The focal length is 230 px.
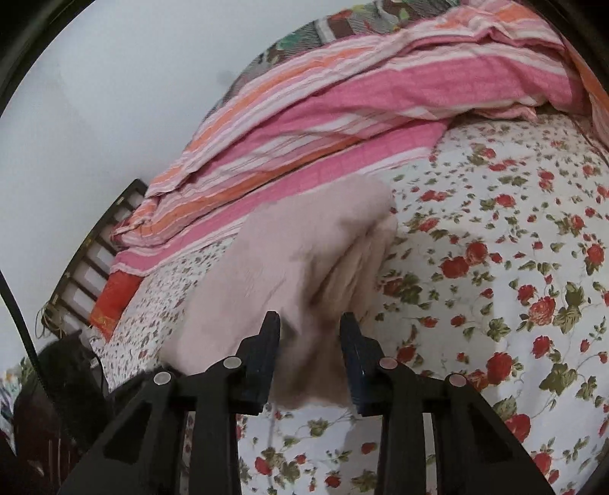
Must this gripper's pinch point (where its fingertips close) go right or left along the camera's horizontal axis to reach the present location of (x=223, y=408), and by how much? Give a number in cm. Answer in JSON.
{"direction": "left", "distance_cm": 2.6}

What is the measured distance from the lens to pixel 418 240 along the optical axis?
194 millimetres

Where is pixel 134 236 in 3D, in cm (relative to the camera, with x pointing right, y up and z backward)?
(-70.0, 9.2, -74.7)

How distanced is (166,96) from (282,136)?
710mm

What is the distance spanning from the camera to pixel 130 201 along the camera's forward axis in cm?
100.7

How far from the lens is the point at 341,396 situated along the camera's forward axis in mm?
131

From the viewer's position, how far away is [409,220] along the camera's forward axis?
0.719ft

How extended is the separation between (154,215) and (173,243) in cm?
13.7

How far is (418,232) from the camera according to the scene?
20.1 centimetres

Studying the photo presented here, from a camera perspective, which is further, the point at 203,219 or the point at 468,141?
the point at 203,219

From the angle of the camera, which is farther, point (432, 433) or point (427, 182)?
point (427, 182)

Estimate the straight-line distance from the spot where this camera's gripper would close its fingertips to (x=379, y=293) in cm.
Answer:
7.9

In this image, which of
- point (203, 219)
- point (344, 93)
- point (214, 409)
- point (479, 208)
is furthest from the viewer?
point (203, 219)

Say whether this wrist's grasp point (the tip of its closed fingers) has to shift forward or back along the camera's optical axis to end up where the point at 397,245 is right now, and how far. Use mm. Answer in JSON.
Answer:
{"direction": "forward", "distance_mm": 79}

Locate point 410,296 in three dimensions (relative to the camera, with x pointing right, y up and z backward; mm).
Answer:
(76, -27, -162)

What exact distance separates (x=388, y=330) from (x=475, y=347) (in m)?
0.064

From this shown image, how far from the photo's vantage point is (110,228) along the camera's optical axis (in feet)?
2.949

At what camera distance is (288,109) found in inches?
12.86

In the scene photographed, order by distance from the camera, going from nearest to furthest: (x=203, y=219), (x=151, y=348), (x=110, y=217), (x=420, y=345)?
(x=420, y=345), (x=151, y=348), (x=203, y=219), (x=110, y=217)

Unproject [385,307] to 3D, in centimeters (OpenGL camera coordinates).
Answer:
(5.8, -3.6, -17.2)

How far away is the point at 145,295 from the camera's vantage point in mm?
596

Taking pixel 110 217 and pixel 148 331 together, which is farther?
pixel 110 217

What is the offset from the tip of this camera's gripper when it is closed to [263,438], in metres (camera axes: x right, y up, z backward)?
(-0.037, -0.104, -0.014)

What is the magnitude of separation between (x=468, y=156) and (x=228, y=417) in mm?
330

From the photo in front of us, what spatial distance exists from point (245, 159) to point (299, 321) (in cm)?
38.5

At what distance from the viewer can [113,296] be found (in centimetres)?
71.3

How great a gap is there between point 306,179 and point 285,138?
8.2 centimetres
